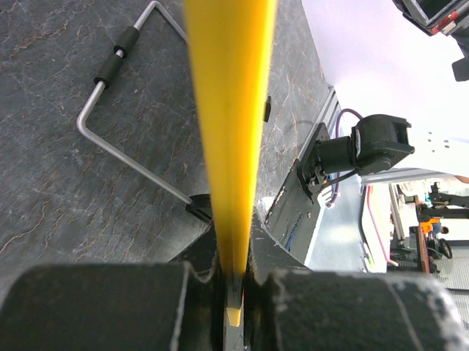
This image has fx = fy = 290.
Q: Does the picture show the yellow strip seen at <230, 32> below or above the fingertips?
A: above
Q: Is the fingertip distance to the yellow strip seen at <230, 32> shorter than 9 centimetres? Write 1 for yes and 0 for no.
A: 0
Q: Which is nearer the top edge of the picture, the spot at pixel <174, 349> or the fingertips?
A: the fingertips
